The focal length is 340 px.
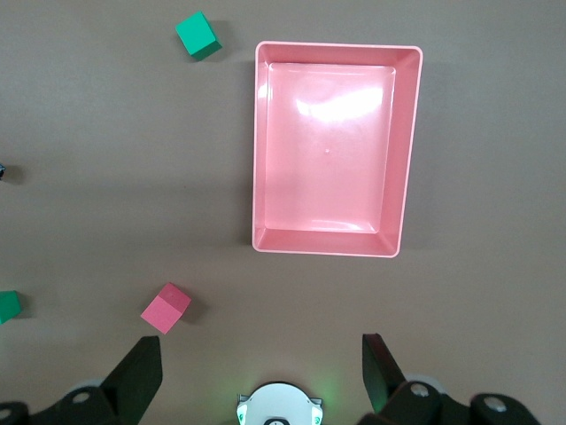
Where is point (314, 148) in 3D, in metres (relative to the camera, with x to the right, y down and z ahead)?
(0.058, -0.116, 0.622)

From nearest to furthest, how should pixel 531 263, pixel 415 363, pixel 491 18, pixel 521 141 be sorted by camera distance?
1. pixel 491 18
2. pixel 521 141
3. pixel 531 263
4. pixel 415 363

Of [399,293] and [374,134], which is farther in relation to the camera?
[399,293]

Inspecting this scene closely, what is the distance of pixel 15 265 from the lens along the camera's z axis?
707mm

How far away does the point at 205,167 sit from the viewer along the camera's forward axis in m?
0.639

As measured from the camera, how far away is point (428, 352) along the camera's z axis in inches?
27.97

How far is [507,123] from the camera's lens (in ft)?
1.948

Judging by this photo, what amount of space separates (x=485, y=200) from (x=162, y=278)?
644 mm

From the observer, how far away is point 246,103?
1.993ft

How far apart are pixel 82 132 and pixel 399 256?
0.642 meters

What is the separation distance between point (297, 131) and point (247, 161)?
10.5 centimetres

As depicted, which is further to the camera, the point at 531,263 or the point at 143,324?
the point at 143,324

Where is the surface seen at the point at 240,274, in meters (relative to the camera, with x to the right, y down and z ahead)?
(-0.085, 0.124, 0.687)

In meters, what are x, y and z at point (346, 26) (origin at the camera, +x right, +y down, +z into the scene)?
(0.106, -0.311, 0.569)

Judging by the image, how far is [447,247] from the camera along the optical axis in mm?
653

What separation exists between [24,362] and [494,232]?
1.034 metres

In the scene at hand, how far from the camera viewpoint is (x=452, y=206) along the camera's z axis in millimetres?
634

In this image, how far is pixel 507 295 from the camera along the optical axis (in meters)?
0.671

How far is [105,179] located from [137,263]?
0.575 ft

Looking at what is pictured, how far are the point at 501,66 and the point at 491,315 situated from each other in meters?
0.469

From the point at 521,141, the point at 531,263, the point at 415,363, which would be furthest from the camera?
the point at 415,363

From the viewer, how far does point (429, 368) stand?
720 mm
